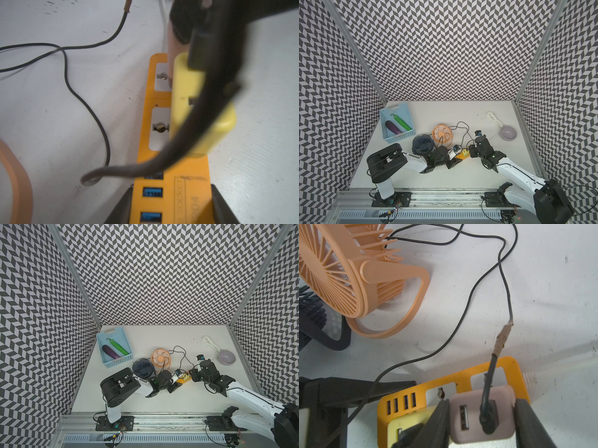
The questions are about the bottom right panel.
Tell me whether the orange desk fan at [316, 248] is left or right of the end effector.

left

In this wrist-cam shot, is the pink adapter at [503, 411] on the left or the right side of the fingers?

right

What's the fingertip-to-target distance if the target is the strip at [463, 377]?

6.3 cm

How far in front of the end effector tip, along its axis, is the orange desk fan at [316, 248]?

8.9 cm

